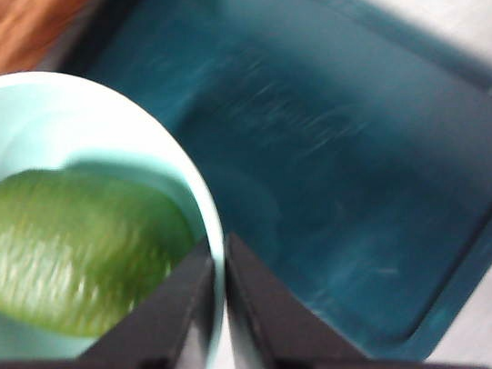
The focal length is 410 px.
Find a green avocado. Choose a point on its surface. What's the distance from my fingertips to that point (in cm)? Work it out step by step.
Where the fingertips would meet: at (221, 248), depth ≈ 12.3 cm
Green avocado: at (66, 248), depth ≈ 11.6 cm
Ahead = object depth - fingertip depth = 11.6 - 12.3 = -0.7 cm
Right of the fingertips ≈ -4.4 cm
Down from the fingertips ≈ -0.2 cm
Distance = sqrt(ahead^2 + right^2 + down^2) = sqrt((-0.7)^2 + (-4.4)^2 + (-0.2)^2) = 4.5 cm
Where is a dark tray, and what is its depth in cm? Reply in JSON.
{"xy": [341, 133], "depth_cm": 23.2}
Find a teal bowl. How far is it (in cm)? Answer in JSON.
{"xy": [15, 123], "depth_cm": 14.2}
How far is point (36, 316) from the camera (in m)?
0.118
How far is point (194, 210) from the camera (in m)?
0.135
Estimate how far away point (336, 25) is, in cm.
24.1
